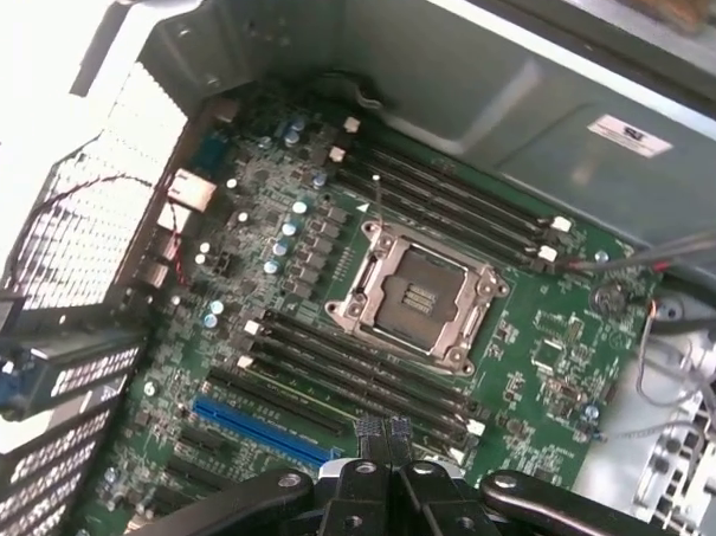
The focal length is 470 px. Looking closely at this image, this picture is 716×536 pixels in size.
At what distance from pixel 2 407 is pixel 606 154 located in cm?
28.2

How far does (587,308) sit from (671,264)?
0.059 metres

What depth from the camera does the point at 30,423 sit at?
0.190 meters

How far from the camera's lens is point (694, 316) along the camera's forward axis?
0.328 m

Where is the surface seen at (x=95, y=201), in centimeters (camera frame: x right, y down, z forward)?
(-11.6, -2.9, 20.4)

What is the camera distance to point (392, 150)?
29.9 centimetres

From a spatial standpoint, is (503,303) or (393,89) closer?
(393,89)

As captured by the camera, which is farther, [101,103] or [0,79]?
[0,79]

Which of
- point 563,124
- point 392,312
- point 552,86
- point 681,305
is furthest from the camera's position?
point 681,305

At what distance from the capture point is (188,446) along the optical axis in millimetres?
288

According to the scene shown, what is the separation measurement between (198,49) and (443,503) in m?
0.199

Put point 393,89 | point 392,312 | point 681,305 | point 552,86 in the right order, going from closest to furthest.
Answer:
point 552,86 < point 393,89 < point 392,312 < point 681,305

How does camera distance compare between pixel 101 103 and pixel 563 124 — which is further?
pixel 563 124

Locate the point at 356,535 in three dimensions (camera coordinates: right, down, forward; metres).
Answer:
(0.000, 0.044, 0.075)

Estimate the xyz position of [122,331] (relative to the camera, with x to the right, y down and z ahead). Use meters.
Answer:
(-0.132, 0.036, 0.258)

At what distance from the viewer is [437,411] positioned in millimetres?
294

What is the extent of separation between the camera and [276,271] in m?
0.294

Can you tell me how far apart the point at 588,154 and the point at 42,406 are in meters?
0.273

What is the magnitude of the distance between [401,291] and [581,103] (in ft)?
0.484

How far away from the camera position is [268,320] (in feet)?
0.941

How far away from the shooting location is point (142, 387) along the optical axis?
28.8cm

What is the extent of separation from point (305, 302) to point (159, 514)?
159mm

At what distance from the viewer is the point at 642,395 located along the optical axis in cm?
28.9
